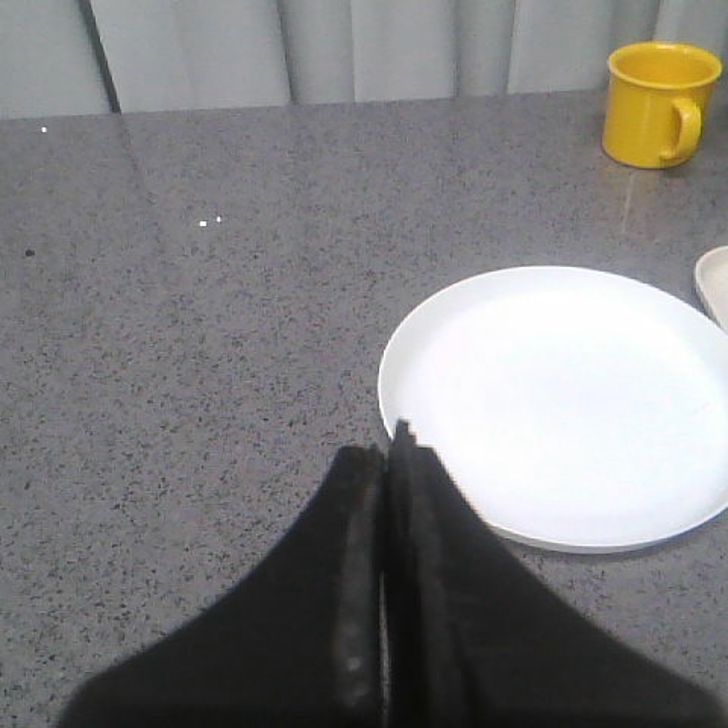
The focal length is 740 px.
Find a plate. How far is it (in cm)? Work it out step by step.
Location: (589, 410)
Edge pixels: (450, 286), (706, 519)
Apparent size = sqrt((706 - 450)**2 + (519 - 286)**2) = 346 px
Real size ~ 18.1 cm
Distance from the camera = focal length * real size / apparent size = 740 * 18.1 / 346 = 38.7 cm
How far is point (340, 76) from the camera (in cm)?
65.1
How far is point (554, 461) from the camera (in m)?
0.356
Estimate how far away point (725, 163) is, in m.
0.548
